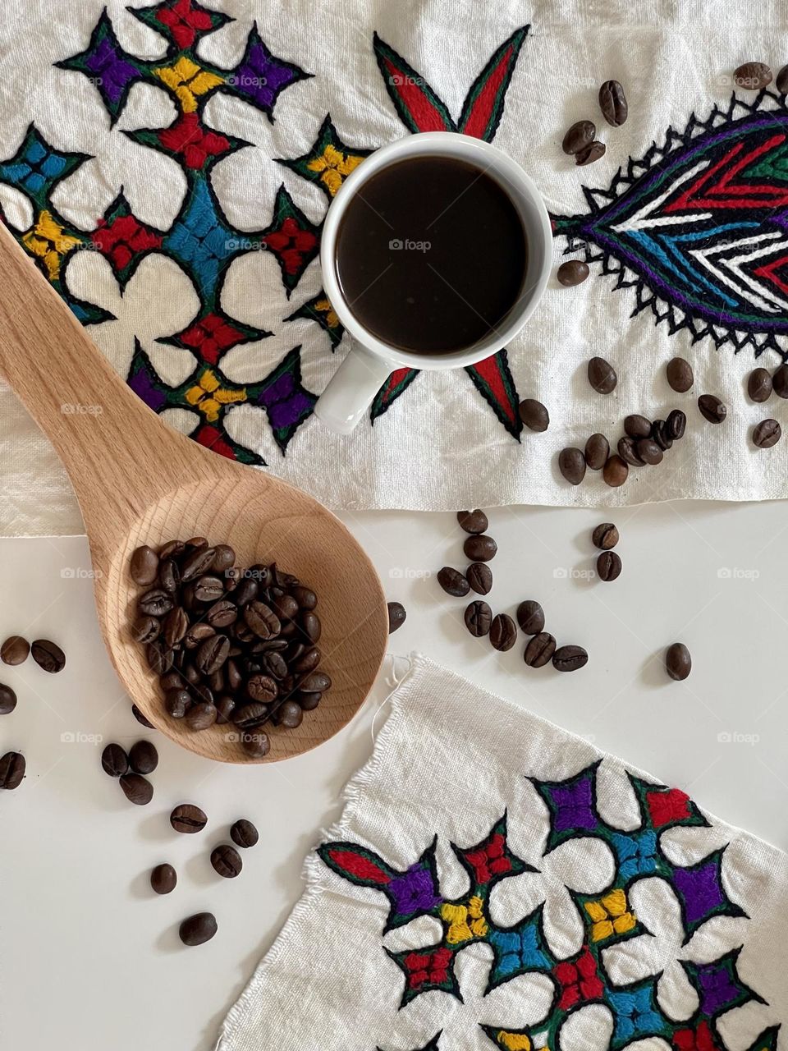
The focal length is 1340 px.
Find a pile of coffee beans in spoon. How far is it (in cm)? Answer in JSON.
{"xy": [227, 640], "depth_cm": 34.7}
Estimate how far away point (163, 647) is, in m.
0.345
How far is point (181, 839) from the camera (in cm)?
37.0
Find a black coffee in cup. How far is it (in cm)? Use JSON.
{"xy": [432, 254], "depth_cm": 32.0}
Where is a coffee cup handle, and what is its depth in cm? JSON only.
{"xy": [351, 390], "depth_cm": 31.5}
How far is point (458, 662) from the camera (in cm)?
37.5
